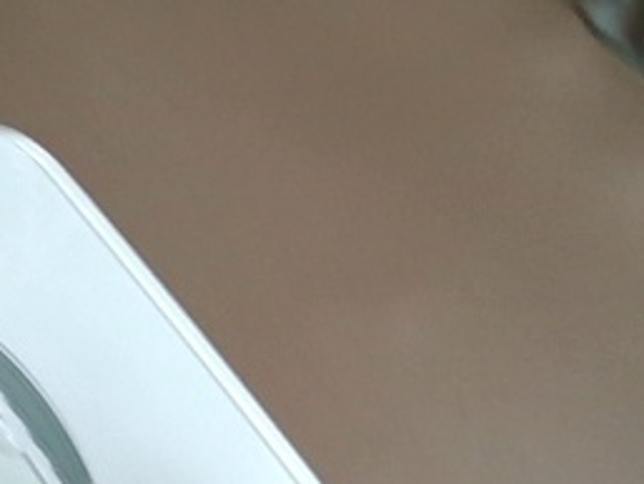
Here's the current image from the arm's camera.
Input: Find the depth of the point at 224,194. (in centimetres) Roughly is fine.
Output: I'd estimate 63 cm.
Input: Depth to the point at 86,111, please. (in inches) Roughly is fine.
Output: Around 26 in.
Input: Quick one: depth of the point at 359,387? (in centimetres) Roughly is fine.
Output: Somewhere near 58 cm.
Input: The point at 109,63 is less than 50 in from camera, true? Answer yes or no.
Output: Yes.
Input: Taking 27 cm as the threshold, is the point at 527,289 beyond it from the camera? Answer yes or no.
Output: Yes.
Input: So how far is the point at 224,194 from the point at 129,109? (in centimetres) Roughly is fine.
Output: Roughly 10 cm.
